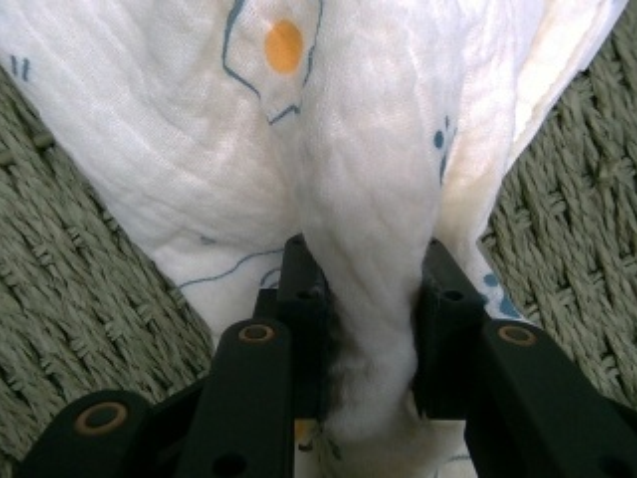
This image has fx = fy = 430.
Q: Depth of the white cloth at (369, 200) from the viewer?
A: The white cloth at (369, 200) is at a depth of 79 mm.
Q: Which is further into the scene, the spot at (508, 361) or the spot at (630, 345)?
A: Between the spot at (630, 345) and the spot at (508, 361), the one that lies farther from the camera is the spot at (630, 345).
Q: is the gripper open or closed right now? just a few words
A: closed on some fabric
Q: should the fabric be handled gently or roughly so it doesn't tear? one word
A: gently
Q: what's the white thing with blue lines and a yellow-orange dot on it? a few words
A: a printed cloth
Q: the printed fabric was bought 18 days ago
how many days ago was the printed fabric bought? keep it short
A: 18 days ago
